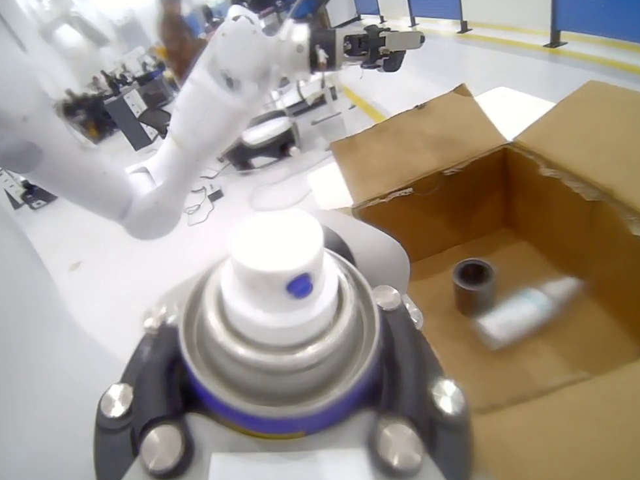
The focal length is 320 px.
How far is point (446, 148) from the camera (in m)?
0.445
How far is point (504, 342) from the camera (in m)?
0.382
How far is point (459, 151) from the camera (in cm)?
43.8
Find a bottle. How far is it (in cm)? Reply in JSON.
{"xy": [534, 306], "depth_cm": 37.1}
